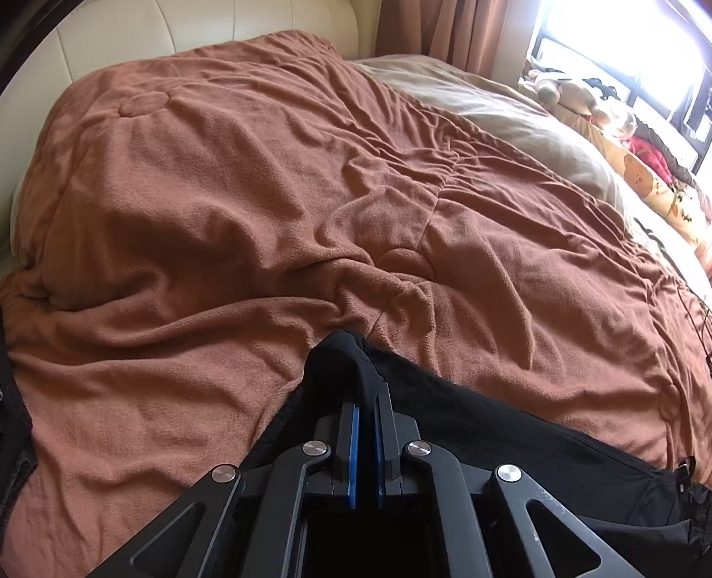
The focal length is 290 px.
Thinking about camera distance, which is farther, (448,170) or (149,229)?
(448,170)

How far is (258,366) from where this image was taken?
18.7cm

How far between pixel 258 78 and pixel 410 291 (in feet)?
1.007

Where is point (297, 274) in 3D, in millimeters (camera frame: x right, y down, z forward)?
(-43, -11, 214)

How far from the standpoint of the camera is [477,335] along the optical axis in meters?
0.219

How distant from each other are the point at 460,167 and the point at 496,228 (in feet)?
0.556

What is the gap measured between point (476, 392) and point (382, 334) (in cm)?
7.9

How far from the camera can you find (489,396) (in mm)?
183

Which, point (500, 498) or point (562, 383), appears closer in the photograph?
point (500, 498)

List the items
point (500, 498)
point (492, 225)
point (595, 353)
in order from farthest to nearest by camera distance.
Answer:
1. point (492, 225)
2. point (595, 353)
3. point (500, 498)

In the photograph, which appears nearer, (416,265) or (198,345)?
(198,345)

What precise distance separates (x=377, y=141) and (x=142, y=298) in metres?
0.353

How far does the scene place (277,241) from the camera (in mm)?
213

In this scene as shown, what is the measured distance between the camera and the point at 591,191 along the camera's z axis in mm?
438

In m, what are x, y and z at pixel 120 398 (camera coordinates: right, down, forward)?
(-0.167, 0.072, 0.145)

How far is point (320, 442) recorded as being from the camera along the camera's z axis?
0.076 m

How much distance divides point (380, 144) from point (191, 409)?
391 millimetres

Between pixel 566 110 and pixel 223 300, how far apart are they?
4.460 ft

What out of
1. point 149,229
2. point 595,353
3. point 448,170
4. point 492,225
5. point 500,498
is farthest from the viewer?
point 448,170

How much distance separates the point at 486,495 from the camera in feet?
0.187

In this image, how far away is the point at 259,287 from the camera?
207 millimetres

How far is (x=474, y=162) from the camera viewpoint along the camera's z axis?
1.421 ft

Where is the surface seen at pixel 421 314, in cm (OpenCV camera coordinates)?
(5.0, 1.9, 22.0)
